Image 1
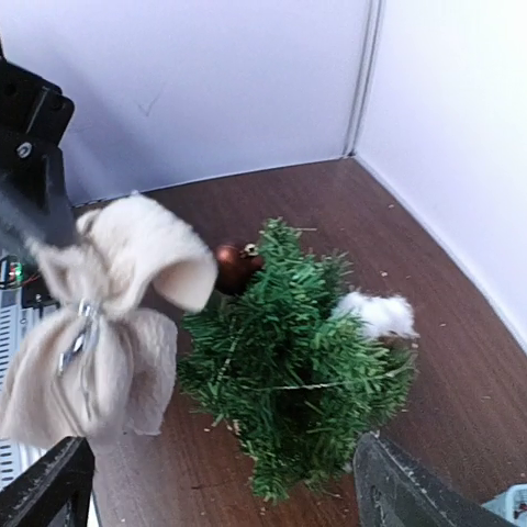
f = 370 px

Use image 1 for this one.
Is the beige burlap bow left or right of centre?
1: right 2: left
2
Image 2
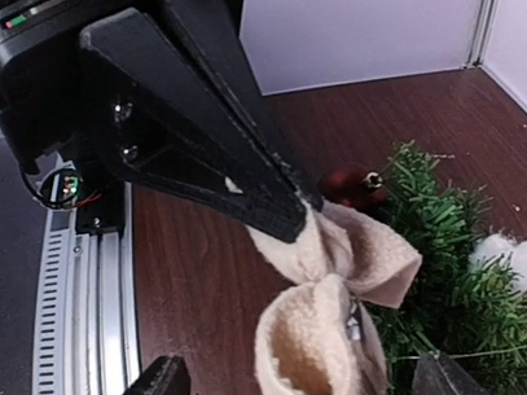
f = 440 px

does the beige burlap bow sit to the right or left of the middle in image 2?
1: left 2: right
2
